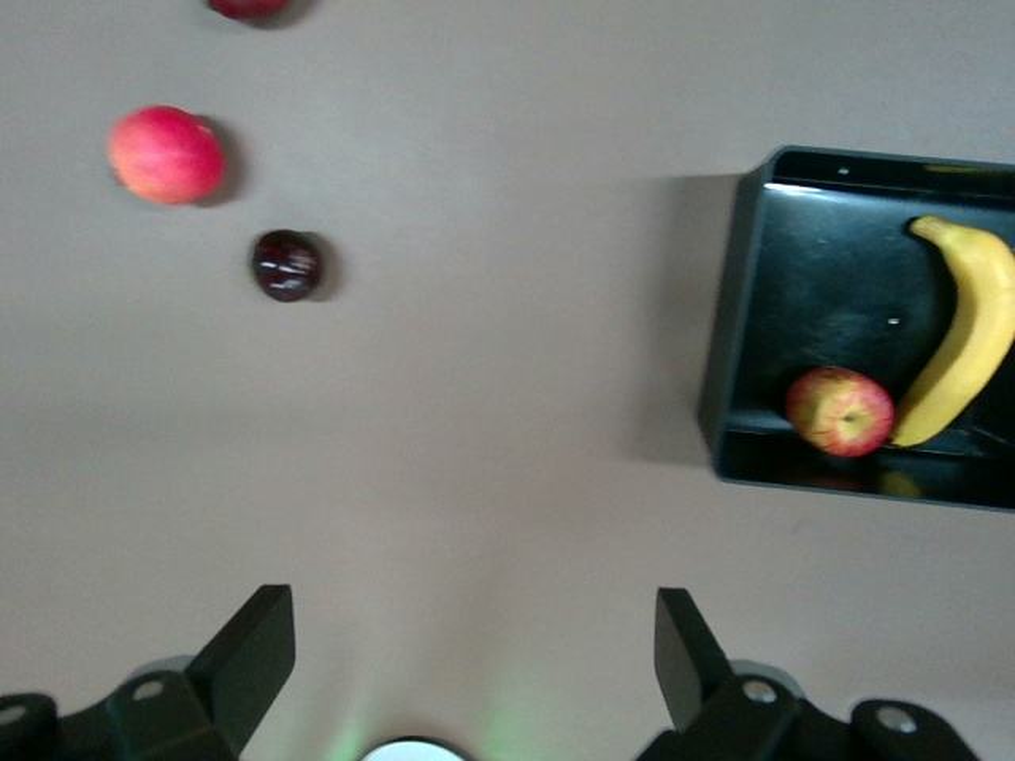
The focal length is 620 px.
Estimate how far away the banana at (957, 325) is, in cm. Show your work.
Physical size: about 15.7 cm
Edge pixels: (949, 423), (966, 228)
Apparent size = sqrt((966 - 949)^2 + (423 - 228)^2) = 196 px
Distance = focal length * physical size / apparent size = 620 * 15.7 / 196 = 49.7 cm
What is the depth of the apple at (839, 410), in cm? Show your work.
Physical size: about 6.6 cm
Edge pixels: (826, 450), (852, 372)
Apparent size = sqrt((852 - 826)^2 + (450 - 372)^2) = 82 px
Distance = focal length * physical size / apparent size = 620 * 6.6 / 82 = 49.9 cm
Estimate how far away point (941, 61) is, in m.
0.471
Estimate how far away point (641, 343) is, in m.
0.545
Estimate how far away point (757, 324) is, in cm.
53.1
